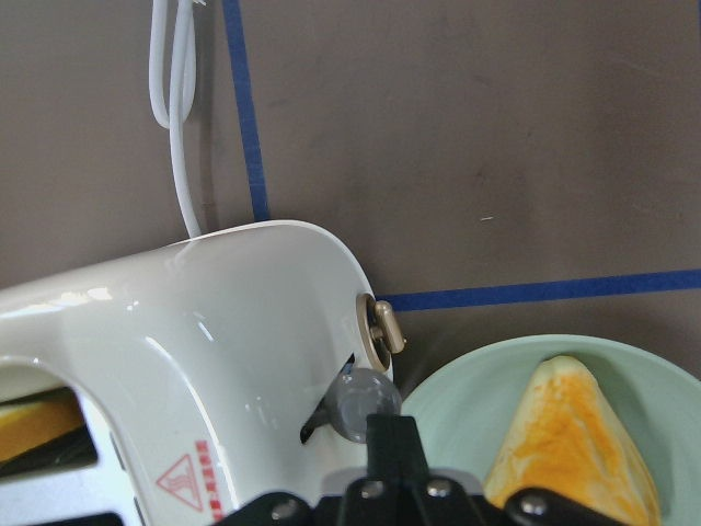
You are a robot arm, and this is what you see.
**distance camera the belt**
Not found

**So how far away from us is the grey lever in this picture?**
Around 16 centimetres

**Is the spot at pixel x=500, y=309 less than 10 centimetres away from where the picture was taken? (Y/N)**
N

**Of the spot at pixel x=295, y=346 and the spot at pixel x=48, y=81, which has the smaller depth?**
The spot at pixel x=295, y=346

